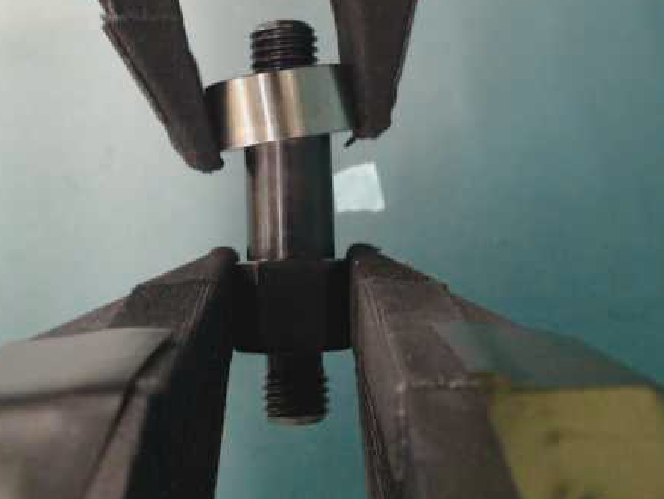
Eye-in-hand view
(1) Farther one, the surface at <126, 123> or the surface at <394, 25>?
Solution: the surface at <126, 123>
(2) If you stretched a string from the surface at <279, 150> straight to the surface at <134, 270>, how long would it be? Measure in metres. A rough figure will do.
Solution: about 0.09 metres
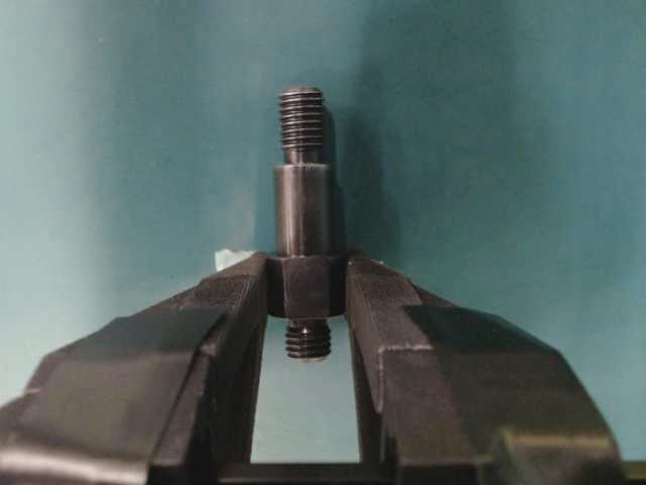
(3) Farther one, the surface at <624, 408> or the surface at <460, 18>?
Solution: the surface at <624, 408>
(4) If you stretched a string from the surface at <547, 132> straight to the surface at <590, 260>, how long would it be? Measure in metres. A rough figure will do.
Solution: about 0.04 metres
